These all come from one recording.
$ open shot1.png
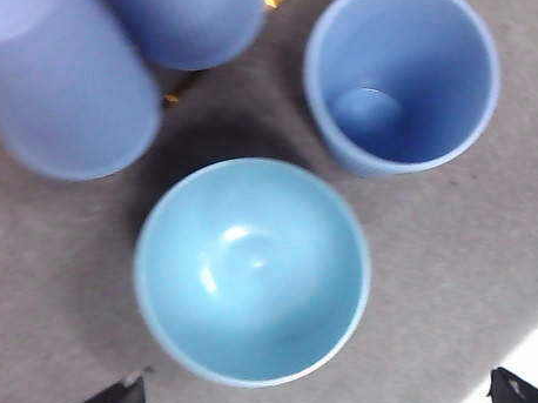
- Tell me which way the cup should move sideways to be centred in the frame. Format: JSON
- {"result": "left"}
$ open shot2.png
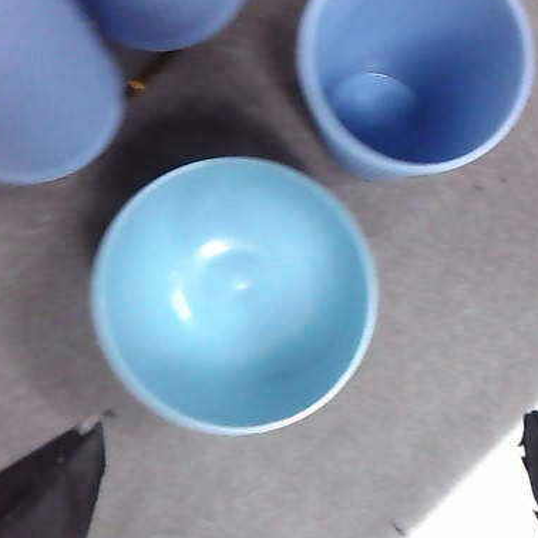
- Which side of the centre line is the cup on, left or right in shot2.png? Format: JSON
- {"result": "right"}
